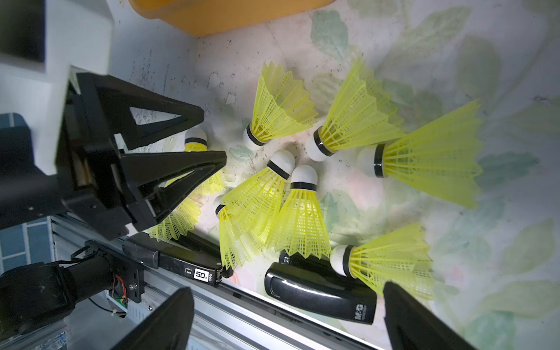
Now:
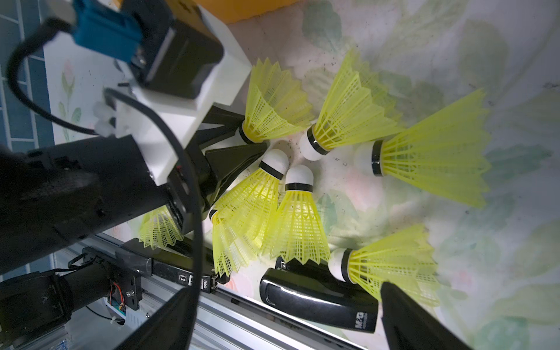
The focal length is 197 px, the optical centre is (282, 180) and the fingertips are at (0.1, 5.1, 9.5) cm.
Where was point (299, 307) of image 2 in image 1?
[302, 299]
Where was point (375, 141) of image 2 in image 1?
[378, 145]
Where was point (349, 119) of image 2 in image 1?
[355, 124]
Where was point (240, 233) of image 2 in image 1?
[247, 229]
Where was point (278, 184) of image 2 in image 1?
[283, 182]
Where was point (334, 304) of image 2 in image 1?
[335, 297]
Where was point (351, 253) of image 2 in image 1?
[352, 249]
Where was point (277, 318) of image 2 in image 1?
[278, 312]
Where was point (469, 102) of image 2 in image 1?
[465, 111]
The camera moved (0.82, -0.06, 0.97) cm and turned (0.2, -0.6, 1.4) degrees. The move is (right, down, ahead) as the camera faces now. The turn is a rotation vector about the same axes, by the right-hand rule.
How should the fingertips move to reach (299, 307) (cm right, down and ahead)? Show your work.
Match in image 1: (302, 299)
Lens distortion: small
Without the rotation = (302, 299) rotated by (-0.2, 0.6, -1.4) degrees = (307, 300)
Parallax in x = 307 − 299 = 8 px, too small to triangulate
Estimated depth ≈ 17.5 cm
Right of the camera ≈ 1.5 cm
Down from the camera ≈ 10.5 cm
From the fingertips = (right, down, depth) − fingertips = (1.5, 10.5, 17.5) − (0.1, 5.1, 9.5) = (1.4, 5.4, 8.0) cm
Is that point where the fingertips would close? no
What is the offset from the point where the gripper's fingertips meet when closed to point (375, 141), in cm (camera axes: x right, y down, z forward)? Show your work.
Match in image 1: (378, 145)
Lens distortion: small
Without the rotation = (378, 145) rotated by (-0.2, 0.6, -1.4) degrees = (380, 143)
Parallax in x = 380 − 375 = 5 px, too small to triangulate
Estimated depth ≈ 15.7 cm
Right of the camera ≈ 7.4 cm
Down from the camera ≈ -2.9 cm
From the fingertips = (right, down, depth) − fingertips = (7.4, -2.9, 15.7) − (0.1, 5.1, 9.5) = (7.3, -8.0, 6.2) cm
Is that point where the fingertips would close? no
